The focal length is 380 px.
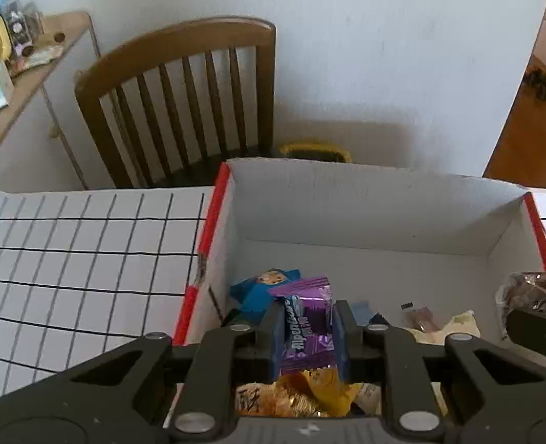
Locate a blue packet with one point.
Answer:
[261, 289]

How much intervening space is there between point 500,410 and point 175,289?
13.52 inches

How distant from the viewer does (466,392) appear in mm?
69

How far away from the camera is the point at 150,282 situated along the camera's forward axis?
373 millimetres

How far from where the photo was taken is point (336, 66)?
988mm

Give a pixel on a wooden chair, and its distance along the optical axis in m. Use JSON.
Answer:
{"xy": [189, 97], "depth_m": 0.846}

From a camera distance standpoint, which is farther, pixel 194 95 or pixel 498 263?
pixel 194 95

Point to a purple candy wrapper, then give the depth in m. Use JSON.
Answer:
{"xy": [307, 328], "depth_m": 0.145}

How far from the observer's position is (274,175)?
0.327 metres

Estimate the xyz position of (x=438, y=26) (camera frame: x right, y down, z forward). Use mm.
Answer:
(440, -534, 871)

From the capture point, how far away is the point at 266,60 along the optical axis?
2.680 ft

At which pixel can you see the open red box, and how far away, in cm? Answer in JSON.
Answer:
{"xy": [539, 230], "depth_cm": 26.7}

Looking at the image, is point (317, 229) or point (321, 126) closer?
point (317, 229)

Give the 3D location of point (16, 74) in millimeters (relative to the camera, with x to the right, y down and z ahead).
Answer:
(-569, -314, 652)

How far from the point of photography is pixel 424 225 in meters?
0.348

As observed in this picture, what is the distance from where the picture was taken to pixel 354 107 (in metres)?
1.096

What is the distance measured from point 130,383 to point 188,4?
0.972 metres

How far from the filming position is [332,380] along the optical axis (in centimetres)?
24.4

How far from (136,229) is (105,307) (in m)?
0.099

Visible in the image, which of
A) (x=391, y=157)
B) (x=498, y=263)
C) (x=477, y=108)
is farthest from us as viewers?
(x=391, y=157)

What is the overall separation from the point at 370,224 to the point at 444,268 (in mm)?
98
